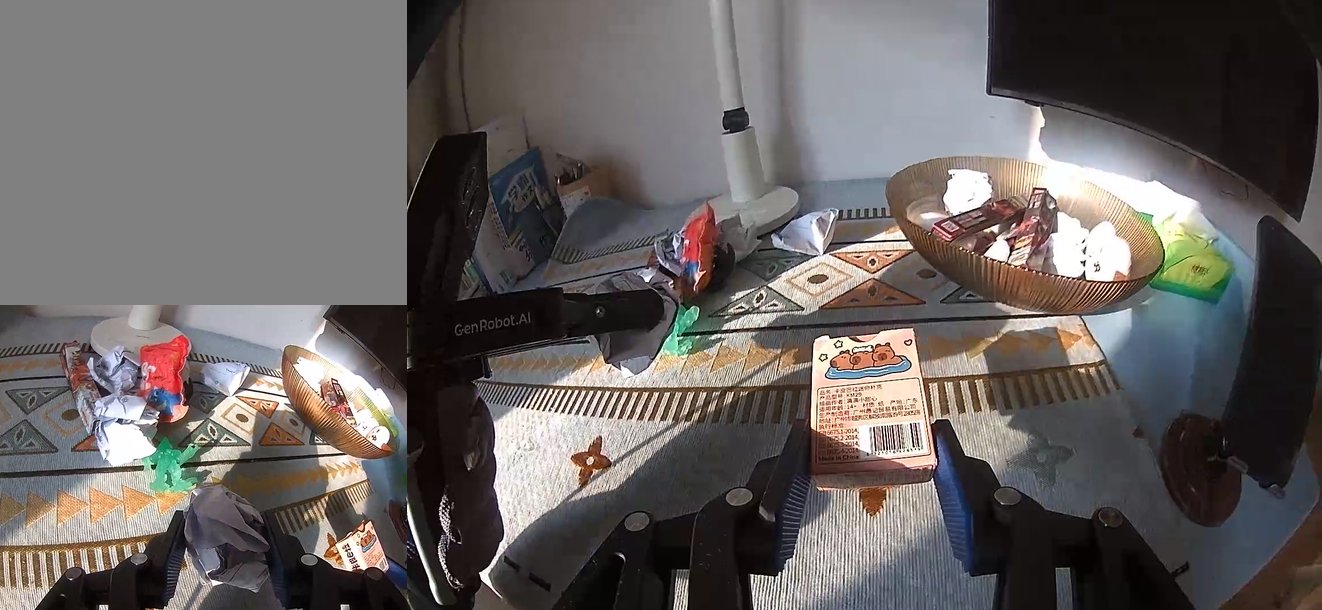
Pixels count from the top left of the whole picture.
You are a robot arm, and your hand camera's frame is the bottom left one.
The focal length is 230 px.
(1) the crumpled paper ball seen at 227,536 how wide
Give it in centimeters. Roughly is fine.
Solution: 4
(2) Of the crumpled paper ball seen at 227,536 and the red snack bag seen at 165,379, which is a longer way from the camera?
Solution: red snack bag
